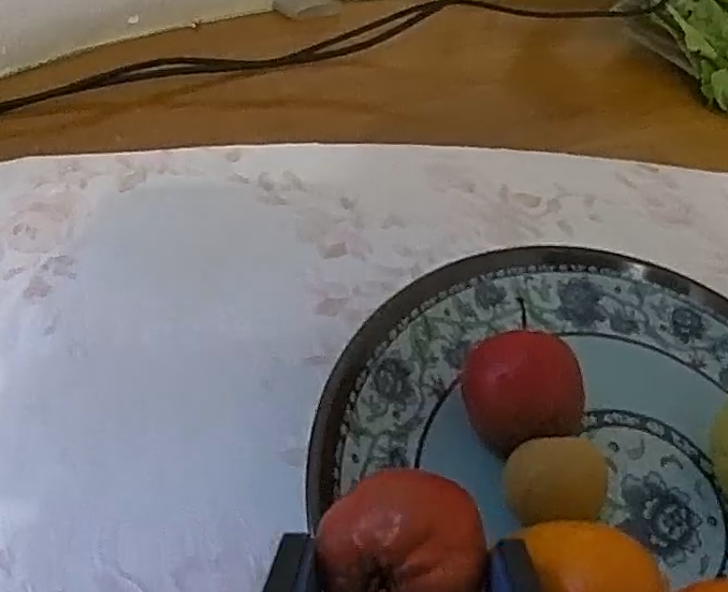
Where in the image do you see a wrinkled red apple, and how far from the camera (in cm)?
(404, 551), 10.5 cm

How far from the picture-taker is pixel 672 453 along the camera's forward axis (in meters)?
0.17

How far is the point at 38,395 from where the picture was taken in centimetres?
16.8

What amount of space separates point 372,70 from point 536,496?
0.898ft

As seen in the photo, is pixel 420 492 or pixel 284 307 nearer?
pixel 420 492

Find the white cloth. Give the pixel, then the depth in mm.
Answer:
[49, 352], 180 mm

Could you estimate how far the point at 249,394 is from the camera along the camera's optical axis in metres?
0.18

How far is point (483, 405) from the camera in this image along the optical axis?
15.5 cm

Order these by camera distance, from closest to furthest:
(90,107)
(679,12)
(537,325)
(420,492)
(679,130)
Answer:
(420,492), (537,325), (90,107), (679,130), (679,12)

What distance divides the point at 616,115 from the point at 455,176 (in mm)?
141

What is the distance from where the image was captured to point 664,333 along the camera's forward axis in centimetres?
20.3

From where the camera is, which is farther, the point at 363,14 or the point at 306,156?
the point at 363,14

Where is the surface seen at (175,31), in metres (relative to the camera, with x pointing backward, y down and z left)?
(-0.371, -0.164, 0.115)

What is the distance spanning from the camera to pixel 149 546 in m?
0.14

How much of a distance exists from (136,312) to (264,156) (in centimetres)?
10.4

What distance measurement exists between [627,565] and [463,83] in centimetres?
29.2

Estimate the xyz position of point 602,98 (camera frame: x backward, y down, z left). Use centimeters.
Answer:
(-36.7, -12.3, -14.1)

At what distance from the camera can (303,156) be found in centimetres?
27.6

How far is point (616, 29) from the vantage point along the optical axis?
459 millimetres
